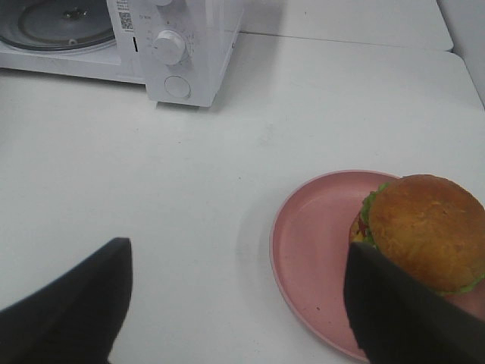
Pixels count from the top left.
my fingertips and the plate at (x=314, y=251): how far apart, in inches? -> 11.4 in
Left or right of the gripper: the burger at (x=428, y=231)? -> right
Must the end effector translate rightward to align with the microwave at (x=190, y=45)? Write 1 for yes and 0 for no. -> 0
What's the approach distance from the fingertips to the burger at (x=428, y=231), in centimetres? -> 16.8 cm
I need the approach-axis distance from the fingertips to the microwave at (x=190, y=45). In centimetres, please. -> 38.1 cm
